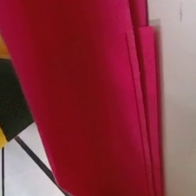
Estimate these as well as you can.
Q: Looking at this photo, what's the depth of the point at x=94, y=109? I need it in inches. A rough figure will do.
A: The depth is 3in.
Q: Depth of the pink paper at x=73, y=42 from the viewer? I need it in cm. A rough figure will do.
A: It's roughly 8cm from the lens.
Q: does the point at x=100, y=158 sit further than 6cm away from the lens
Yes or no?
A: Yes
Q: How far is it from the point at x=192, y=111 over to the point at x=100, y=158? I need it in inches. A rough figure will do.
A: Around 1in, point to point.
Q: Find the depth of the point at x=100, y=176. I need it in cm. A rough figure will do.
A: It's 9cm away.
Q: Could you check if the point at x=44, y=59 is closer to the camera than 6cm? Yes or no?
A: No
